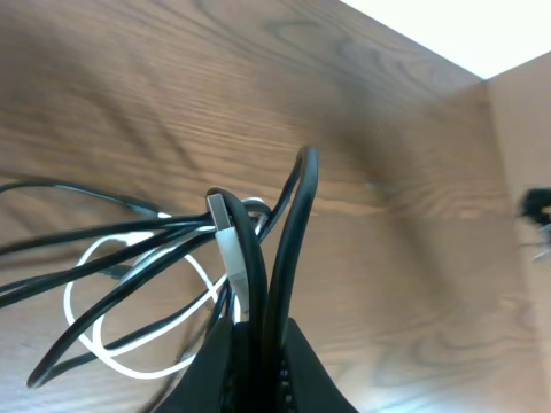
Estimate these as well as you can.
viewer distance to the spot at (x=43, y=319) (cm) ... 27
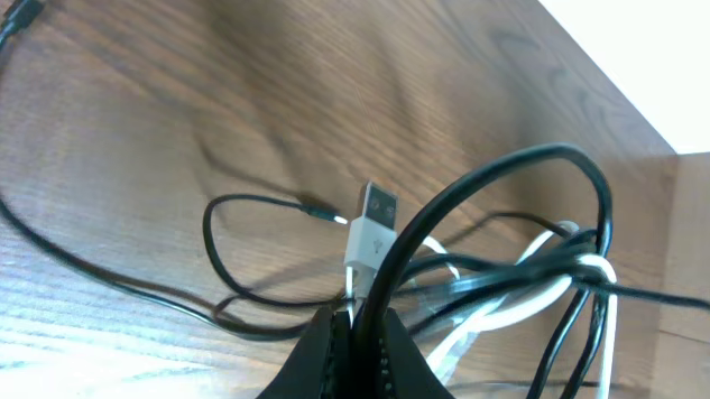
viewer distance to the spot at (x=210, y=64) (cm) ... 28
